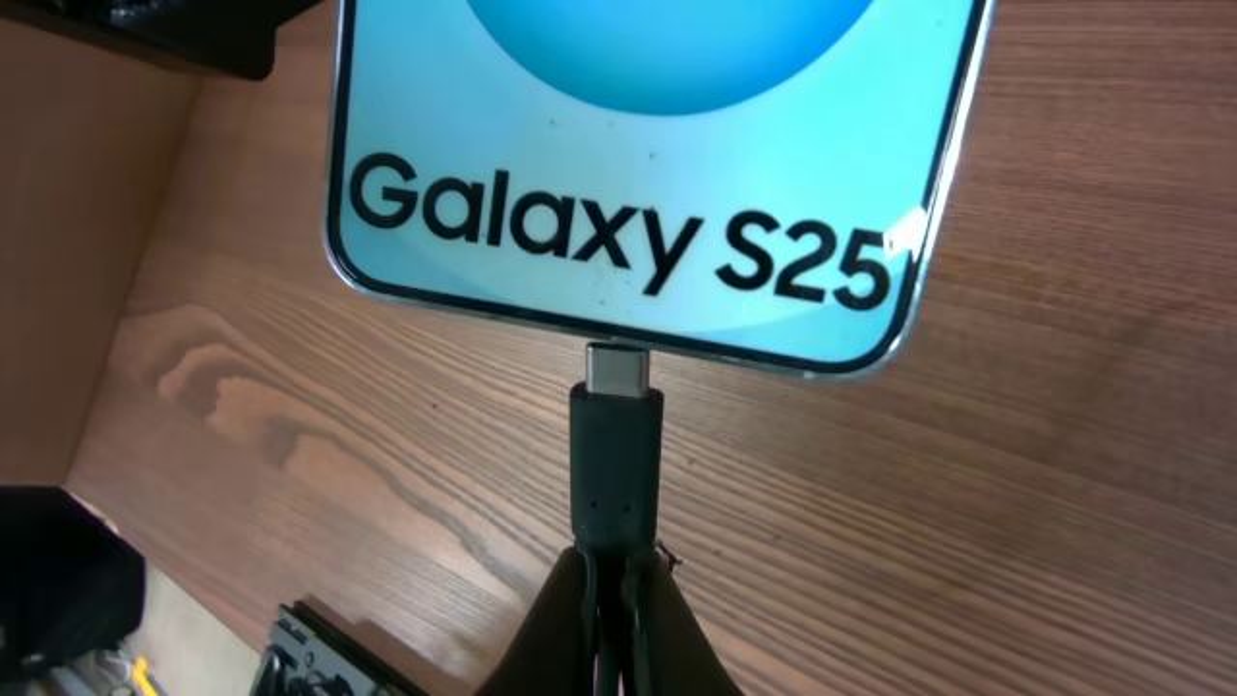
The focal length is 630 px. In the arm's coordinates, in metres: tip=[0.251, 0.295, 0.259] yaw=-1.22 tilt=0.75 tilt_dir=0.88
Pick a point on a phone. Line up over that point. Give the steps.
Phone: at (646, 173)
Spot straight below the gripper: (828, 504)
Gap right in the image ≈ 0.018 m (measured parallel to the ground, though from here the point appears left of the landing spot)
Gap up in the image ≈ 0.049 m
Image right, in the arm's axes = (cos(yaw), sin(yaw)) = (cos(-1.22), sin(-1.22)) = (0.344, -0.939)
Image up, in the arm's axes = (-sin(yaw), cos(yaw)) = (0.939, 0.344)
Move = gap right · image right + gap up · image up = 0.018 · (0.344, -0.939) + 0.049 · (0.939, 0.344) = (0.052, 0.000) m
Goal = tip + move = (0.251, 0.295) + (0.052, 0.000) = (0.303, 0.295) m
Length of the move = √(0.052² + 0.000²) = 0.052 m
Lined up already (within 0.02 m)? 0.052 ≥ 0.02, so no
